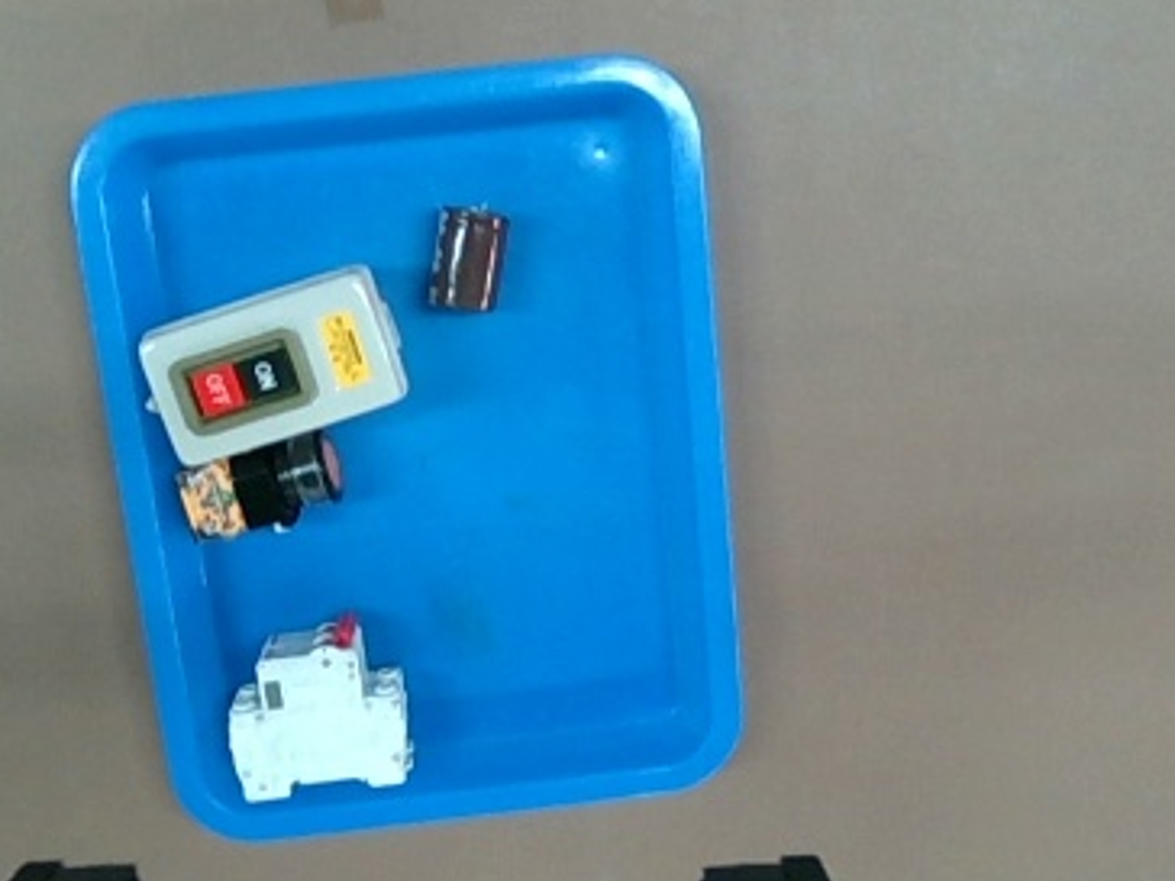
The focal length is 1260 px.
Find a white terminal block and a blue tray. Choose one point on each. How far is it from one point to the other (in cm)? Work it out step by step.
White terminal block: pixel (301, 359), depth ≈ 51.0 cm
Blue tray: pixel (524, 546), depth ≈ 58.6 cm
Offset in the image plane ≈ 12.3 cm
Depth offset = 58.6 − 51.0 = 7.6 cm
Total distance = √(offset in the image plane² + depth offset²) = √(12.3² + 7.6²) = 14.5 cm
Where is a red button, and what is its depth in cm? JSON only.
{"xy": [214, 385], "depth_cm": 50.8}
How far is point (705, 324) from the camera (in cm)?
53.9
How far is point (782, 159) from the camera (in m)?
0.55
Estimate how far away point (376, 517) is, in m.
0.58
